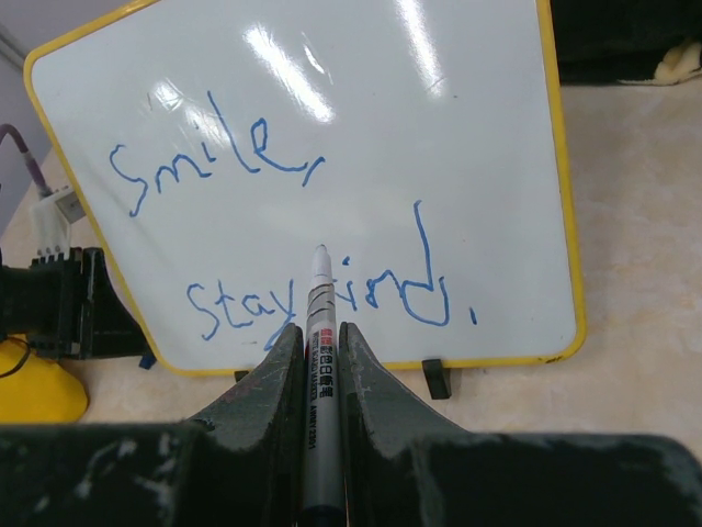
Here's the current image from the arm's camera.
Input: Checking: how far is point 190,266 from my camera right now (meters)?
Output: Approximately 0.368 m.
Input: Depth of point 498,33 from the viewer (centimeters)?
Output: Somewhere near 23.8 cm.
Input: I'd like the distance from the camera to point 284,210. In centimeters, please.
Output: 32.0 cm from the camera.
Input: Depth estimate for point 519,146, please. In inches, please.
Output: 10.1 in from the camera.
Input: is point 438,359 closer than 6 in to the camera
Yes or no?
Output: No.
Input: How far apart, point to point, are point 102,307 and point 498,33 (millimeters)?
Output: That's roughly 374 mm.
